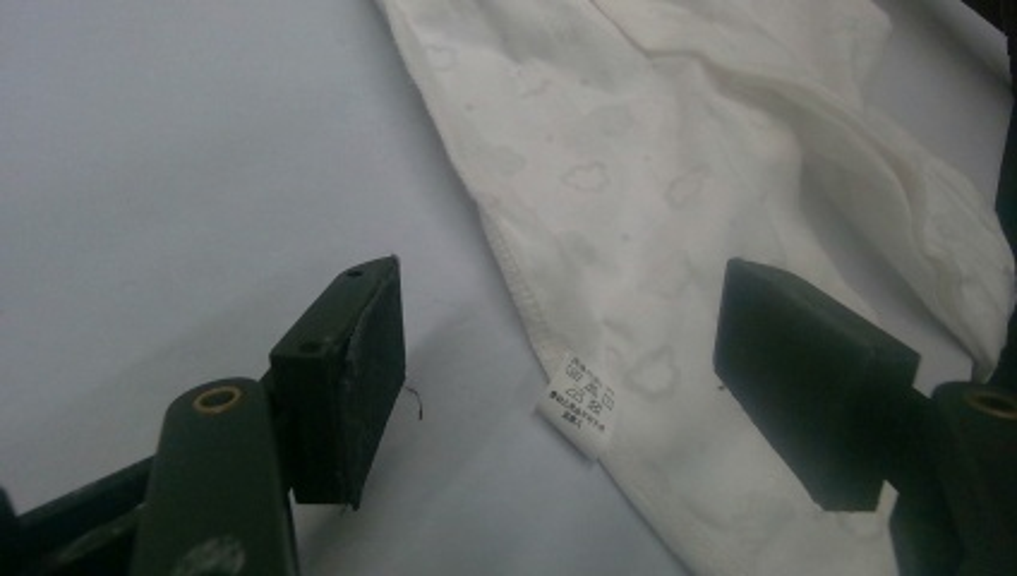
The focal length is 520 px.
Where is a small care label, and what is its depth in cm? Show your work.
Pixel: (576, 406)
Endpoints: (552, 379), (610, 433)
Span in the image = √((610 - 552)² + (433 - 379)²) = 79 px
Real span ≈ 2.0 cm
Depth = focal length × real span / span in the image = 520 × 2.0 / 79 = 13.2 cm
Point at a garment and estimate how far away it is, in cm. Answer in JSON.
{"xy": [641, 116], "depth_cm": 19.6}
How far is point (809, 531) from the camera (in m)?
0.14
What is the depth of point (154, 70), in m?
0.15
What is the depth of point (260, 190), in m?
0.14
